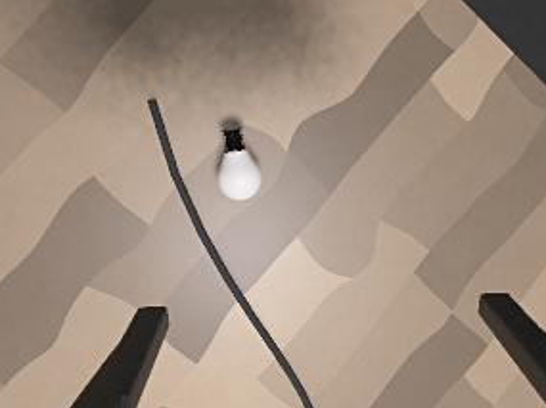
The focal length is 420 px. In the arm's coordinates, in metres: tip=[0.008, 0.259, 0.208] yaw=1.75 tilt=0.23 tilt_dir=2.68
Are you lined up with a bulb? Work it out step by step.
Bulb: at (238, 169)
Spot straight below the gripper: (258, 193)
Error right in the image ~ -0.016 m
Error up in the image ~ 0.022 m
Image right, in the arm's axes = (cos(yaw), sin(yaw)) = (cos(1.75), sin(1.75)) = (-0.178, 0.984)
Image up, in the arm's axes = (-sin(yaw), cos(yaw)) = (-0.984, -0.178)
Move = error right * image right + error up * image up = -0.016 * (-0.178, 0.984) + 0.022 * (-0.984, -0.178) = (-0.019, -0.020) m
Target = tip + move = (0.008, 0.259) + (-0.019, -0.020) = (-0.011, 0.239) m
Distance to move = sqrt((-0.019)**2 + (-0.020)**2) = 0.028 m
Lined up (within 0.02 m)? 0.028 >= 0.02, so no
